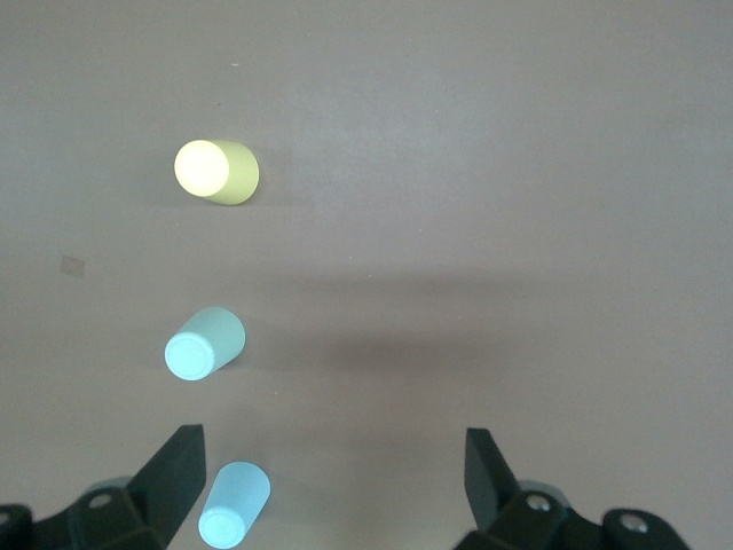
If your eyes travel down the frame, which of the light blue cup @ [210, 340] or the yellow cup @ [218, 171] is the final one they meet?
Answer:
the light blue cup
A curtain is lowered over the photo from its top edge. Which of the yellow cup @ [218, 171] or the light blue cup @ [210, 340] gets covered first?
Answer:
the yellow cup
